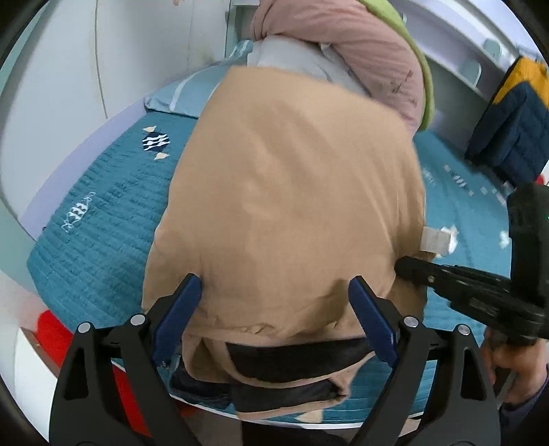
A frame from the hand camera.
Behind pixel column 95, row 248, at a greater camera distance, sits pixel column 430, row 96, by 7.5 inches.
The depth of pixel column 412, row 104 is 14.8 inches.
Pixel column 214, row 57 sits 27.1 inches from the camera.
